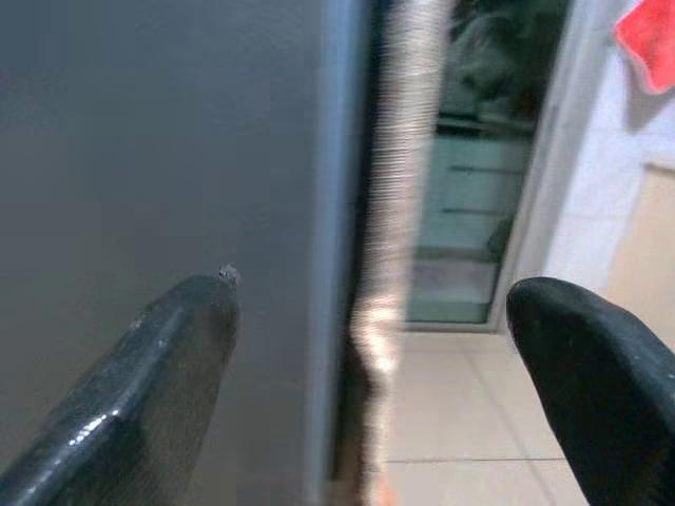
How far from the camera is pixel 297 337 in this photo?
0.164 m

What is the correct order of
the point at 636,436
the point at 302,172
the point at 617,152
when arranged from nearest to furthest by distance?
1. the point at 636,436
2. the point at 302,172
3. the point at 617,152

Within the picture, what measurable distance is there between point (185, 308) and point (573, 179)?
1210 millimetres

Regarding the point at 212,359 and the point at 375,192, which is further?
the point at 375,192

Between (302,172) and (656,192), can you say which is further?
(656,192)

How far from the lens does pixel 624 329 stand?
0.067 m

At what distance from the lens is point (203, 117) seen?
5.03 inches

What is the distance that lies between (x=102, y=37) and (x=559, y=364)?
0.138 metres

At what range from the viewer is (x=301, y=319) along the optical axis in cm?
16.1

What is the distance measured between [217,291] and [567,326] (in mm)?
67

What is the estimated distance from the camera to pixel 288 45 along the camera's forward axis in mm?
123

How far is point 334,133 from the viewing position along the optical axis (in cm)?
13.6

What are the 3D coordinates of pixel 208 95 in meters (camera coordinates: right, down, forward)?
(-0.040, -0.047, 0.125)

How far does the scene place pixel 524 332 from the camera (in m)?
0.092

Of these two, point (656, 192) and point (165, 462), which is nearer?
point (165, 462)

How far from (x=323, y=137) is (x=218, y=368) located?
0.081 metres

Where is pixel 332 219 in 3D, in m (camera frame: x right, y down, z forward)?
(-0.003, -0.012, 0.147)

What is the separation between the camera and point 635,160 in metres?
1.051

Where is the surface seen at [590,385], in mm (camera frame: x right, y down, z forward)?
(41, 22, 70)

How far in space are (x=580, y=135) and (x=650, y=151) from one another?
0.577ft

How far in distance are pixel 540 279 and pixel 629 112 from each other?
1.163 m

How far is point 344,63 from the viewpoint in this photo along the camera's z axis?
0.129m

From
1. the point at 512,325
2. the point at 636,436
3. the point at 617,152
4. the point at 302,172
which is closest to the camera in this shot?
the point at 636,436
